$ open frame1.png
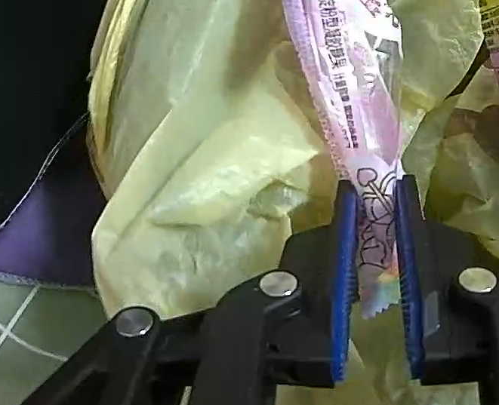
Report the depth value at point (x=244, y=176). 11.1 cm
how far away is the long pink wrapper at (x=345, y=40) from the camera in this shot 11.0 cm
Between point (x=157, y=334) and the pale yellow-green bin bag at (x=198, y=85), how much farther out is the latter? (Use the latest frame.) 3.4 cm
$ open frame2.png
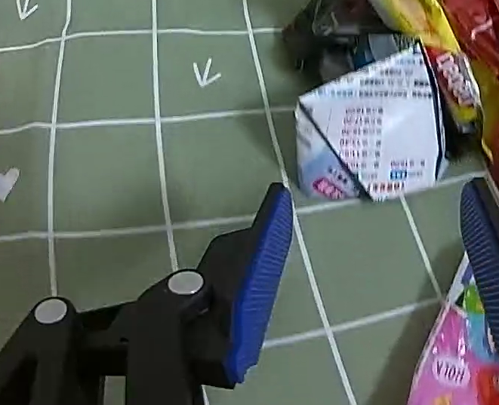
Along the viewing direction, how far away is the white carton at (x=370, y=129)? 17.2 cm
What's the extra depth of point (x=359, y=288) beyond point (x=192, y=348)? 9.7 cm
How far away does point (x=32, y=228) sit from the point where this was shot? 17.2 cm
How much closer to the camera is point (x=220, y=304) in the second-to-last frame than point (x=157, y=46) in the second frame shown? 12.8 cm
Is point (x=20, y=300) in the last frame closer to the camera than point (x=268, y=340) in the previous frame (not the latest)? no
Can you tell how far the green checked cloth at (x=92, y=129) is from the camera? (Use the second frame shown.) 19.2 cm
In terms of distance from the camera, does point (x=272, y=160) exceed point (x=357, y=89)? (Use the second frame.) yes
